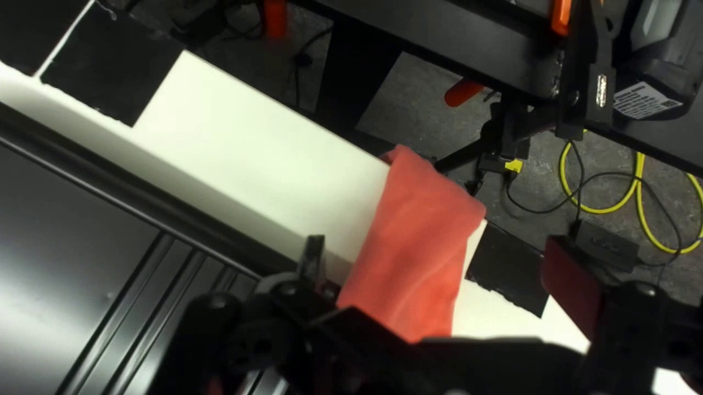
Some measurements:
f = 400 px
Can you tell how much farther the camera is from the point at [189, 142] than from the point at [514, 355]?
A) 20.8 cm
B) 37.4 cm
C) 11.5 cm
C
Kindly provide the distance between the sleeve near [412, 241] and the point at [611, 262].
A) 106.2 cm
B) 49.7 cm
A
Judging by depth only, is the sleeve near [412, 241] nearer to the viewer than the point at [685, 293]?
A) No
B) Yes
B
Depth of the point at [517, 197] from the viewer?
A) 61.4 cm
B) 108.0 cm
B
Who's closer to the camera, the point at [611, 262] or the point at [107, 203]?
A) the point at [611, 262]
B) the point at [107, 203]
B
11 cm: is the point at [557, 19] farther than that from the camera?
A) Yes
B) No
A
